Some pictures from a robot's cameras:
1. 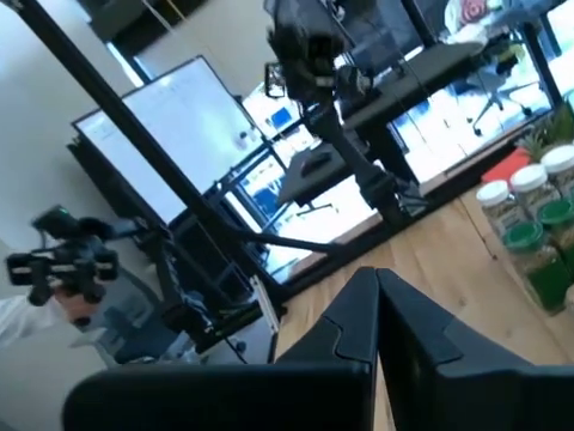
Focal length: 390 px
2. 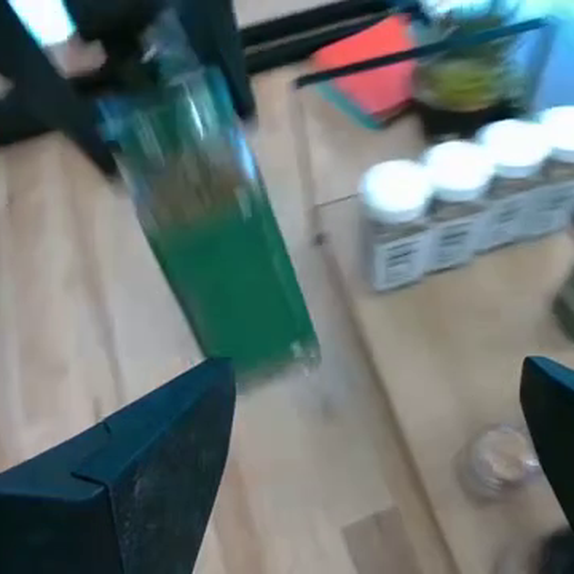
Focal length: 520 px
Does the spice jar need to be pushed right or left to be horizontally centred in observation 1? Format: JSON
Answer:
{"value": "left"}
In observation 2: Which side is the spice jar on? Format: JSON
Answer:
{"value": "right"}
